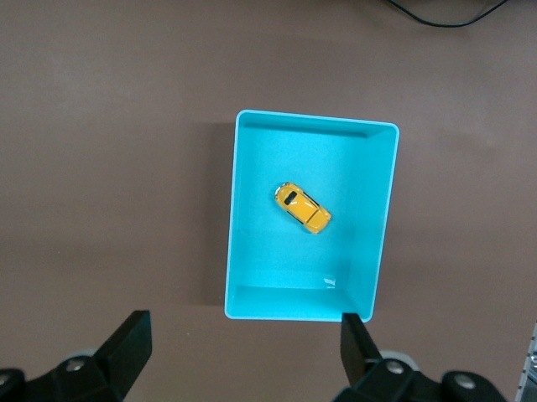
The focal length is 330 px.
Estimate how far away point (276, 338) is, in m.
0.626
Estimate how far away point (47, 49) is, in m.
0.514
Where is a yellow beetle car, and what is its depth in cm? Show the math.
Pixel: (291, 197)
Opposite edges: (278, 187), (325, 226)
Span in pixels = sqrt((325 - 278)**2 + (226 - 187)**2) = 61 px
Actual span ~ 10.3 cm
Distance = focal length * actual span / span in pixels = 330 * 10.3 / 61 = 55.7 cm
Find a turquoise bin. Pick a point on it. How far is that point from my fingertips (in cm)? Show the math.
Where the fingertips would meet: pixel (249, 320), depth ~ 16.4 cm
Turquoise bin: pixel (289, 272), depth ~ 60.6 cm
Forward = object depth - fingertip depth = 60.6 - 16.4 = 44.2 cm
Right of the fingertips ~ 4.7 cm
Down from the fingertips ~ 7.1 cm
Total distance = sqrt(forward**2 + right**2 + down**2) = sqrt(44.2**2 + 4.7**2 + 7.1**2) = 45.0 cm
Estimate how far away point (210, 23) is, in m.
0.528
